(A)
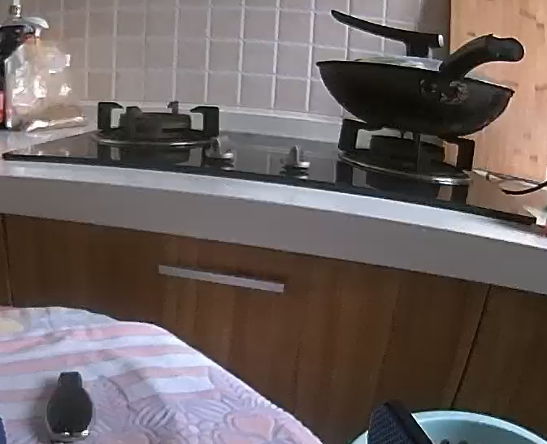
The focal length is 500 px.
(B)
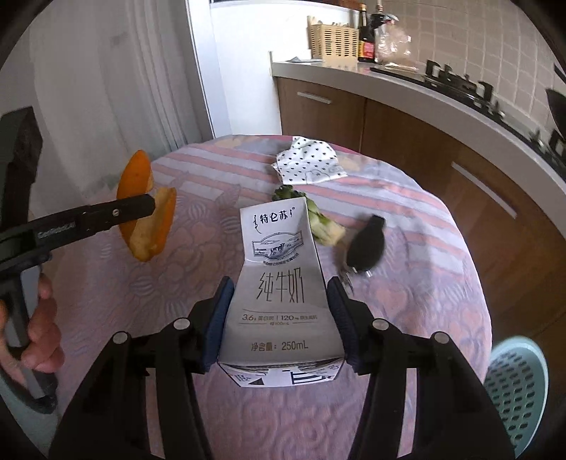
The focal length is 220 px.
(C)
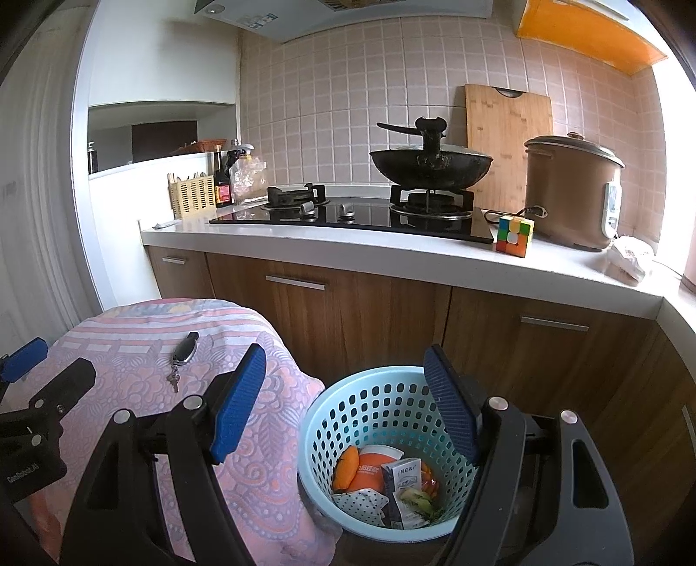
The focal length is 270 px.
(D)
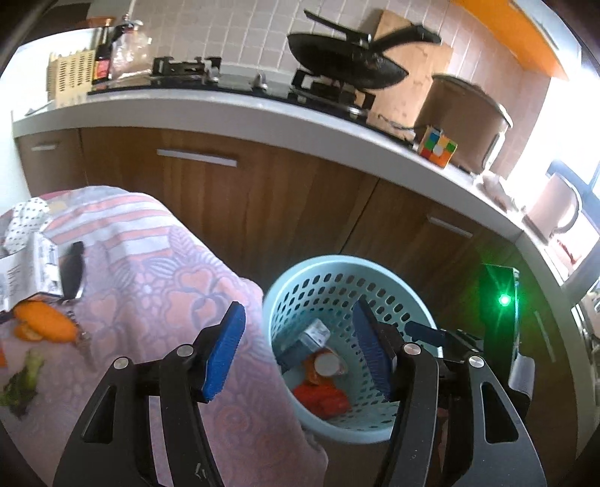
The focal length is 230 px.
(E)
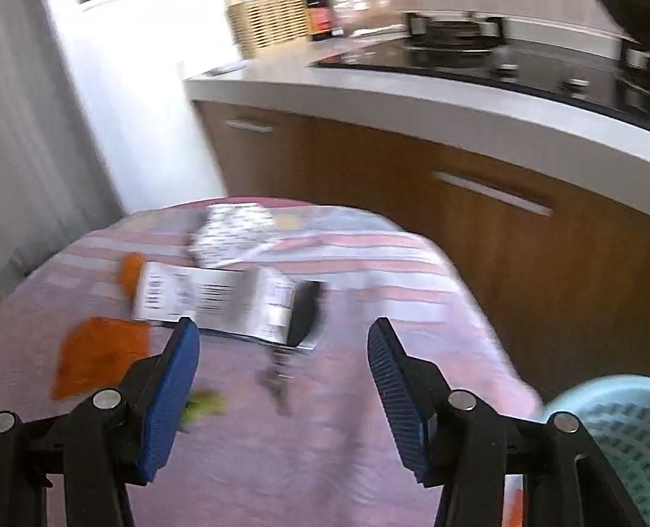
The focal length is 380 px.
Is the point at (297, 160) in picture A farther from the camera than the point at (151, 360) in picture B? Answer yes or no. yes
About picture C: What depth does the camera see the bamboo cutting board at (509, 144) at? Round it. about 26 inches
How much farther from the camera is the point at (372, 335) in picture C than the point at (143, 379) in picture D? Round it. 18 inches
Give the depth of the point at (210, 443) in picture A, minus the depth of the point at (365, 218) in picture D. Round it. -4 inches
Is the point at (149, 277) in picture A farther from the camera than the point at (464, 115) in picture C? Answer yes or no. no
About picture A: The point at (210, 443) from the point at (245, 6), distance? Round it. about 37 inches
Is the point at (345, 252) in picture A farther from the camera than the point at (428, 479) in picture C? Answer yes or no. yes
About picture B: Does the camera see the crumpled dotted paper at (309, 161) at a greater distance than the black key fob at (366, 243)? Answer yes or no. yes
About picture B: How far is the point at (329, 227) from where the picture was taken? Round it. about 8 inches
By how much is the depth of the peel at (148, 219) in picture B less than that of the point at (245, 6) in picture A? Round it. 34 inches
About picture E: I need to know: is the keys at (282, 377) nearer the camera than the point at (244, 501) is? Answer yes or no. no
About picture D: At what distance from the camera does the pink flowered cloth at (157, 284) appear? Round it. about 7 inches
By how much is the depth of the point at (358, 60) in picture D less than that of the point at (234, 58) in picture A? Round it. 28 inches
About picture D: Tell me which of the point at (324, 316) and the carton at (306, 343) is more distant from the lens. the point at (324, 316)
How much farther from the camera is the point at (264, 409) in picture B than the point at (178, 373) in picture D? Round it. 2 inches
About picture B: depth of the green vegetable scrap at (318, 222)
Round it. about 8 inches
